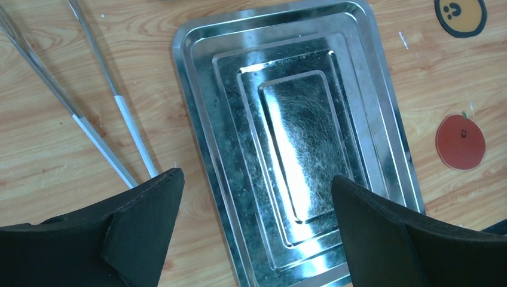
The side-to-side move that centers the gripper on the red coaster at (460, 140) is 0.289m right.
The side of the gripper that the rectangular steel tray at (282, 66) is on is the right.
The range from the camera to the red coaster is 0.368m.
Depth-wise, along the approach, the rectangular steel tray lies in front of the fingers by 0.196m.
